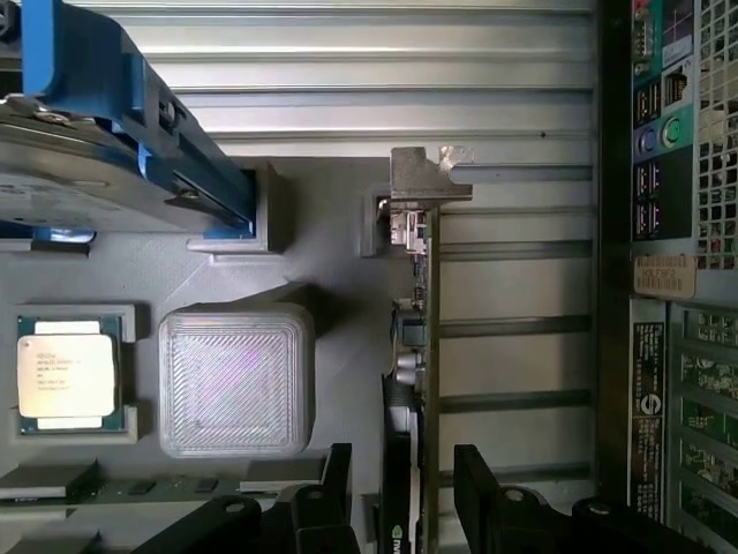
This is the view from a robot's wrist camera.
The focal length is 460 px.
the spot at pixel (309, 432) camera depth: 89 millimeters.
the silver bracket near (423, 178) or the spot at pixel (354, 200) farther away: The spot at pixel (354, 200).
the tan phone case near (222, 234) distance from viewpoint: No tan phone case visible.
